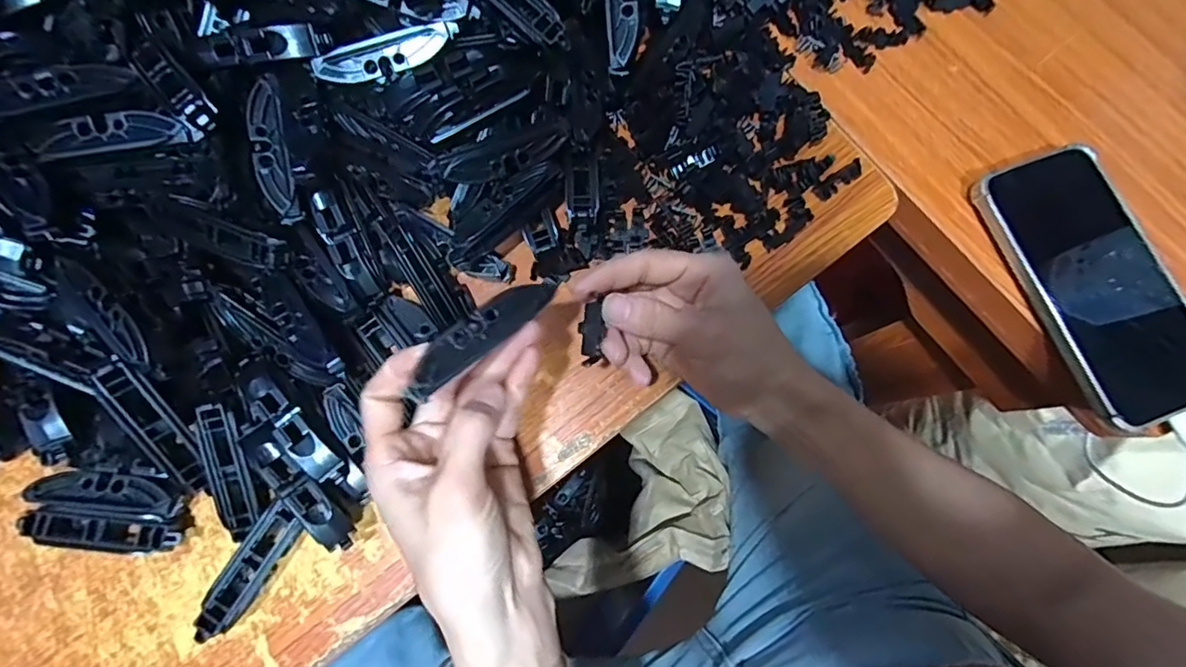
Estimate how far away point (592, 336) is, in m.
0.26
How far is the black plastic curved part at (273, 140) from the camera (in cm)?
28.1
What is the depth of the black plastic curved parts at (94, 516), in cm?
28.3
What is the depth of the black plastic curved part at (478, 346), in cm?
23.5
